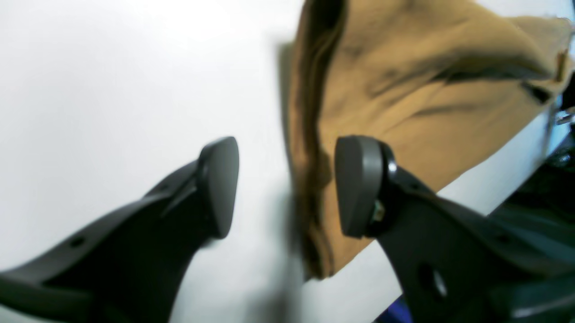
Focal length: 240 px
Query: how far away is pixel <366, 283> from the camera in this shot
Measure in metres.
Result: Depth: 0.196 m.
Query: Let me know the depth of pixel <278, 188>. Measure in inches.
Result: Pixel <278, 188> sits about 5.0 in away.
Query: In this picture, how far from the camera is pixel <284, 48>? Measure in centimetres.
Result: I'd say 11.3 cm.
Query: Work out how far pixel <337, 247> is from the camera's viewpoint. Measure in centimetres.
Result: Close to 15.8 cm.
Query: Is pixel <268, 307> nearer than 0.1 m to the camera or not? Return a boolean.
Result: False
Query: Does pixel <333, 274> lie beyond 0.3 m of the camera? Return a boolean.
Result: False
